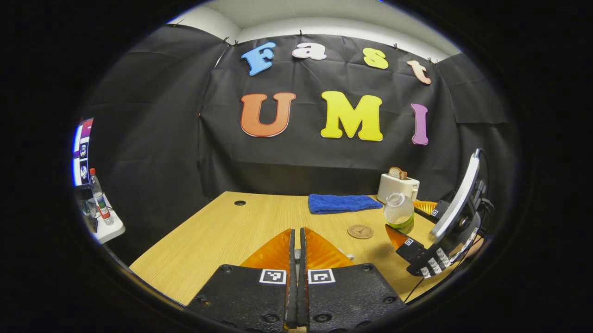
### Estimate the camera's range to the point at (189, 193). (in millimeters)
675 mm.

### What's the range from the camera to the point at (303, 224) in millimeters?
481 mm.

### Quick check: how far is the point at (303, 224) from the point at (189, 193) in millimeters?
661 mm.

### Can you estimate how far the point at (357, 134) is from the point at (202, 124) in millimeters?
881 mm.

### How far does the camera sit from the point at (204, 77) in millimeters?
635 mm.

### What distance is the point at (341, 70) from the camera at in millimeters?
656 mm.

